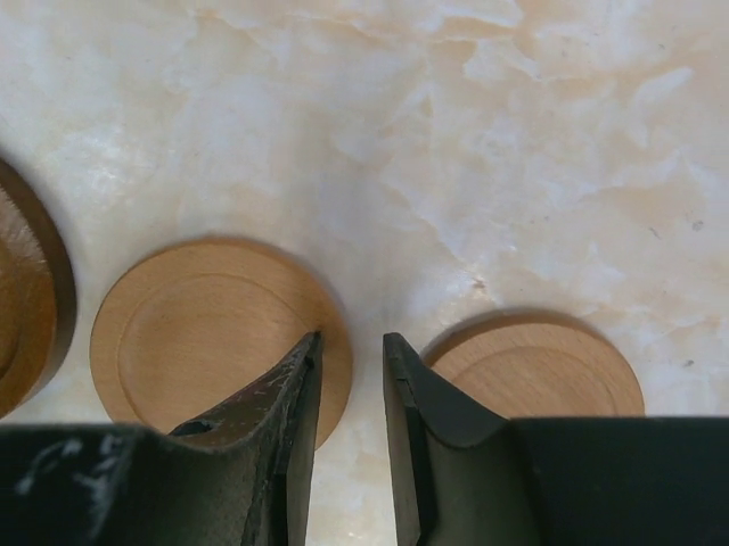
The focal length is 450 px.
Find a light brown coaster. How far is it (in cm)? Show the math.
Position in the image: (209, 313)
Edge pixels: (94, 326), (349, 349)
Apparent size = sqrt((349 - 94)^2 + (349 - 326)^2) = 256 px
Physical size ≈ 8.7 cm
Distance = focal length * physical size / apparent size = 450 * 8.7 / 256 = 15.3 cm
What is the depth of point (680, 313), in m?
0.157
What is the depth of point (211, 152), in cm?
14.1
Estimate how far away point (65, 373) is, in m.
0.159
